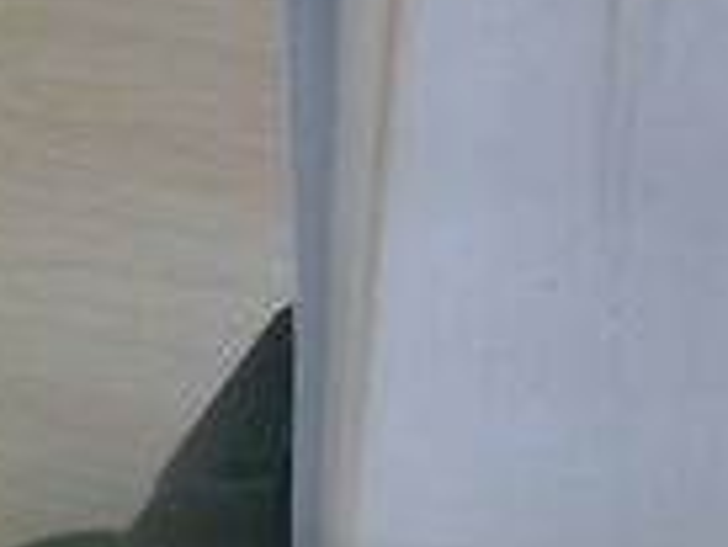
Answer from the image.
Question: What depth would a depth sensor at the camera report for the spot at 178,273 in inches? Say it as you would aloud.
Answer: fourteen inches

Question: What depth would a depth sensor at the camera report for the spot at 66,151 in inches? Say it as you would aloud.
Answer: fifteen inches

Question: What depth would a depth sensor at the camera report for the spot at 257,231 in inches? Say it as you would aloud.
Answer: fourteen inches

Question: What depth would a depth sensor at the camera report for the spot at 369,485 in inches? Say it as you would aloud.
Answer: three inches

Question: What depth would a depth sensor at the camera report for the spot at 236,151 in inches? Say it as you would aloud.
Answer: fifteen inches

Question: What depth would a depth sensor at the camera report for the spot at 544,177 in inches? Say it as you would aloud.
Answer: three inches

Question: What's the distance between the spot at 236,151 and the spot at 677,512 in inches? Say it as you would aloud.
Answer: thirteen inches

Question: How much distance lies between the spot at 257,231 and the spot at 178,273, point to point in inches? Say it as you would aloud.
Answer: one inch

